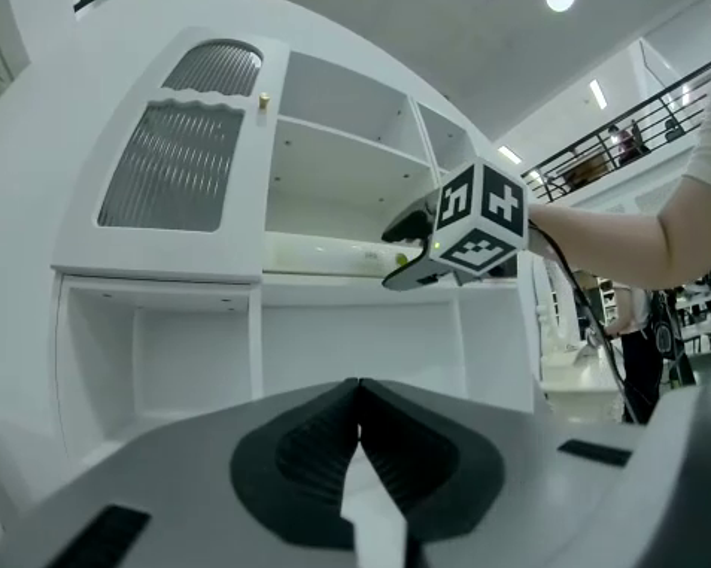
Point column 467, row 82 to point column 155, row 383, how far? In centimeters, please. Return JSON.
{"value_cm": 559.9}
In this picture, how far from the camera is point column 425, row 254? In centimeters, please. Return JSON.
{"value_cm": 26.0}
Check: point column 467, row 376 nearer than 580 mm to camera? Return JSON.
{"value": false}
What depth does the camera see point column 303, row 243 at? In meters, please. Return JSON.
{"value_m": 0.321}
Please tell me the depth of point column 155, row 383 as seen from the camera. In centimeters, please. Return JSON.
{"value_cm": 36.3}
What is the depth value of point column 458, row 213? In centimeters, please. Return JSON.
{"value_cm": 17.8}
